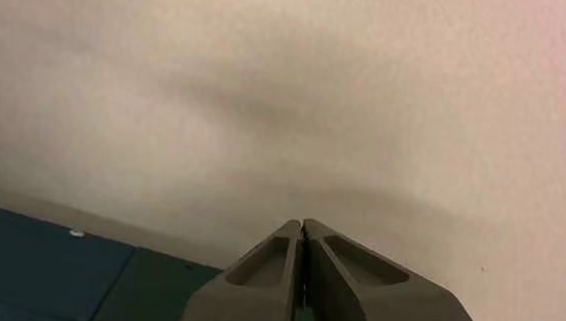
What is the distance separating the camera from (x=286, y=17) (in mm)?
199

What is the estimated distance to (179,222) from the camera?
20.2 cm

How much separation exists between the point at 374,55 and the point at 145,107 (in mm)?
110

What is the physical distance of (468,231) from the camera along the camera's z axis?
221 millimetres

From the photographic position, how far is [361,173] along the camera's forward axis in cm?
21.1

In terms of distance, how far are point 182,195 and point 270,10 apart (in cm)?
9.5

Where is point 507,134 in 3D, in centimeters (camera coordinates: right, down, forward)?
(11.3, -1.3, 21.9)

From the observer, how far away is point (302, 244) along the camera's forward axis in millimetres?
124

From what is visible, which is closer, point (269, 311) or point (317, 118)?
point (269, 311)

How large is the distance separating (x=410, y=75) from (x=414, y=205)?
6.4 cm

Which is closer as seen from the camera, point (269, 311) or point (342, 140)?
point (269, 311)

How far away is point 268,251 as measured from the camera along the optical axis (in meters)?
0.11

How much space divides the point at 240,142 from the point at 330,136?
0.04m

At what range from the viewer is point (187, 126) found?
7.81 inches

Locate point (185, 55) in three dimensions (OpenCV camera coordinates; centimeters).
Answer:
(-4.4, -4.8, 19.5)

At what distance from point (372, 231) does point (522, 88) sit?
104 millimetres

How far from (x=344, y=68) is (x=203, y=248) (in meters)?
0.11

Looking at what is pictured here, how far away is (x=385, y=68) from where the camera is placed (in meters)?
0.21

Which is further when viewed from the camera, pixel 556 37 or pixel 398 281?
pixel 556 37

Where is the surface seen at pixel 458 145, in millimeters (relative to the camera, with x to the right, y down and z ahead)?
(87, -8, 216)

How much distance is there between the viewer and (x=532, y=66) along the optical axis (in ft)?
0.71
